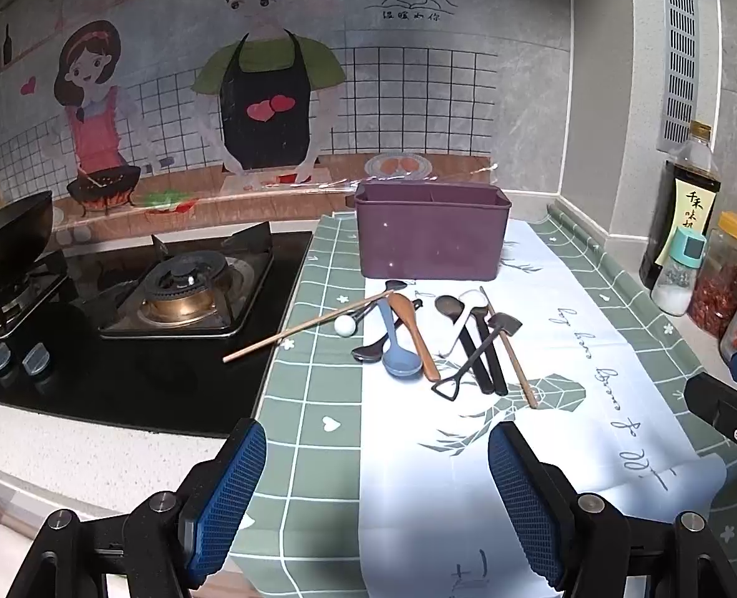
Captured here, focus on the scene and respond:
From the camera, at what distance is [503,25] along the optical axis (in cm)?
50.8

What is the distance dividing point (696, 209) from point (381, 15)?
0.57 m

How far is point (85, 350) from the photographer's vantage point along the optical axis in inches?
14.64

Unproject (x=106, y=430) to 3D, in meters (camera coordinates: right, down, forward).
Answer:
(-0.243, 0.117, 0.278)

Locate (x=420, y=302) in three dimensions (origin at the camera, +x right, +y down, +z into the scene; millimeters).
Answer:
(61, 3, 449)

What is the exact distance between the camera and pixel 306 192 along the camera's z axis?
0.67m

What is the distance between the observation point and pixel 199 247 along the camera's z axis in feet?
1.99

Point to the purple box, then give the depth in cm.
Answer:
(432, 241), 46.5 cm

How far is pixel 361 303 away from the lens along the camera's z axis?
0.43 m

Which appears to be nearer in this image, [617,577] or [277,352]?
[617,577]

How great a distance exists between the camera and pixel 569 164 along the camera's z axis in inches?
24.21

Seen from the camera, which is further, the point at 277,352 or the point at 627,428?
the point at 277,352

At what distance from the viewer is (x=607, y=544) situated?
0.05 meters

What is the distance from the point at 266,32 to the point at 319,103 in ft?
0.55

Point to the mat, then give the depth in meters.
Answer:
[593, 400], 0.301 meters

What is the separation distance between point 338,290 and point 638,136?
0.49 metres

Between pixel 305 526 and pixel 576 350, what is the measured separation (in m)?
0.32

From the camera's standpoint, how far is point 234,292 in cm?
46.6

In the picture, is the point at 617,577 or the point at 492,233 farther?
the point at 492,233

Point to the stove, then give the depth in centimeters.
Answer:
(187, 300), 42.2 centimeters
